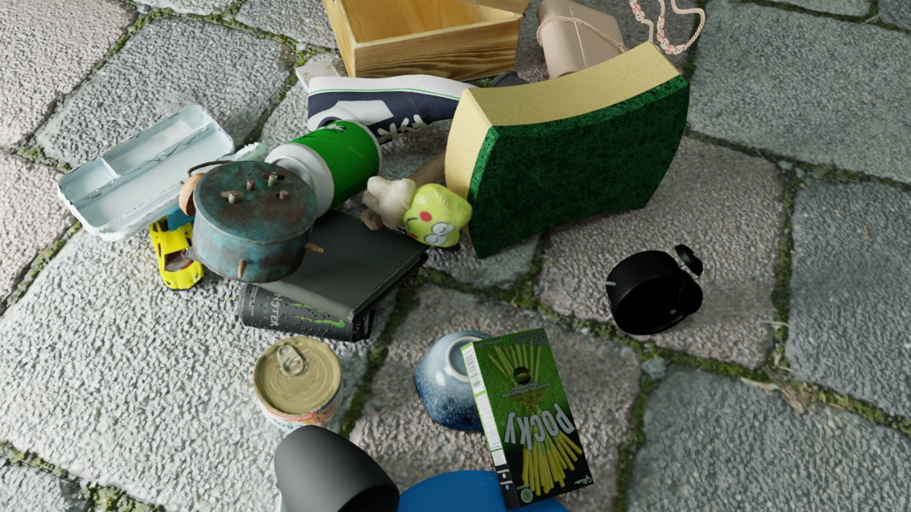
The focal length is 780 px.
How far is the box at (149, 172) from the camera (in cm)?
91.9
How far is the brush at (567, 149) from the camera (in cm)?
85.7
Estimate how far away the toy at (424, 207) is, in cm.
82.1
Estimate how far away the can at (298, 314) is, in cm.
81.1
